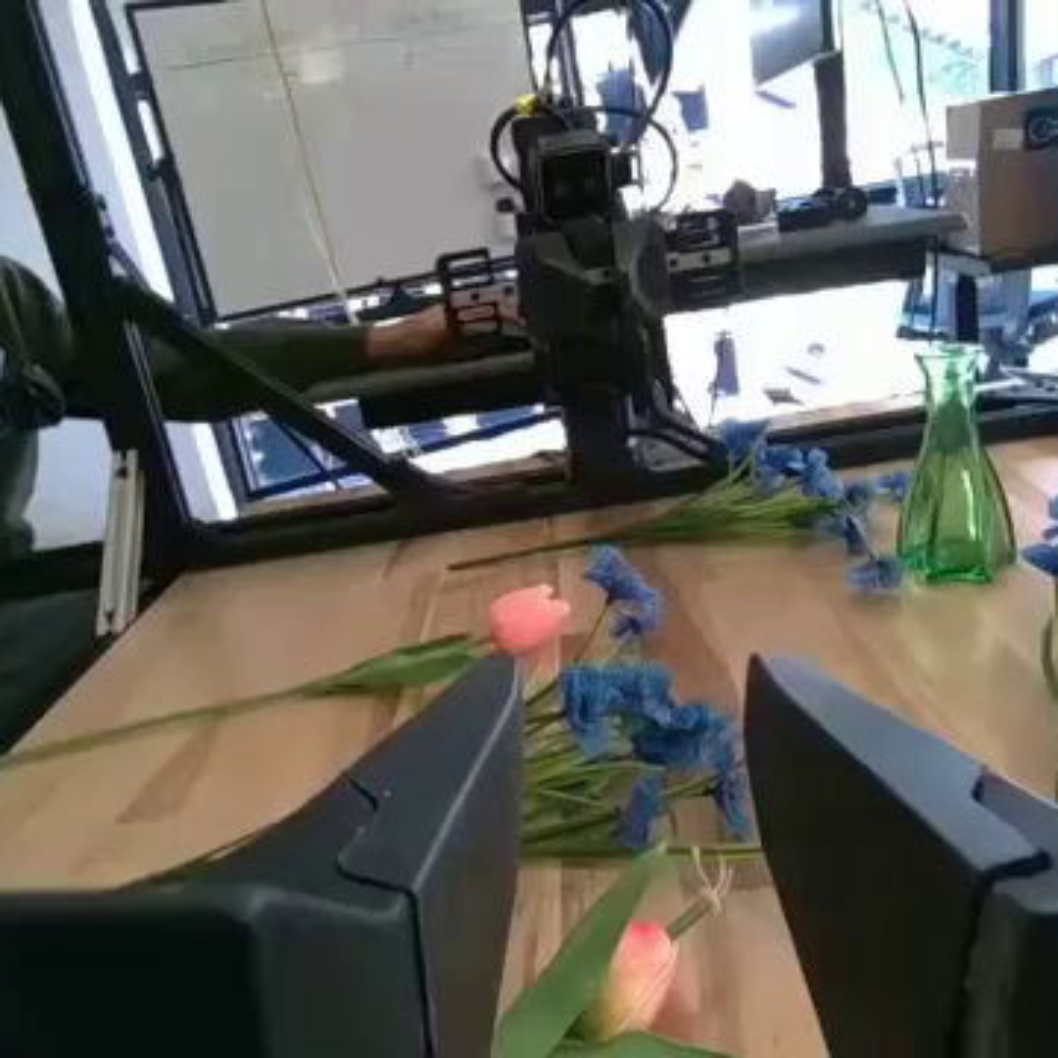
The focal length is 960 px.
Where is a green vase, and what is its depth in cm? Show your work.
Location: (959, 527)
Edge pixels: (958, 345), (958, 580)
Size in the image = 580 - 345 = 235 px
Physical size ≈ 13.2 cm
Distance from the camera = focal length · physical size / size in the image = 960 · 13.2 / 235 = 53.9 cm
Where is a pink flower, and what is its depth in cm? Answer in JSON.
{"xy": [527, 612], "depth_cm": 54.4}
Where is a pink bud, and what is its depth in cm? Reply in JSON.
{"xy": [627, 1009], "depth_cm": 27.0}
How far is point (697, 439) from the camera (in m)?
0.79
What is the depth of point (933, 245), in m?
1.10
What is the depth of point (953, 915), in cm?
6.2
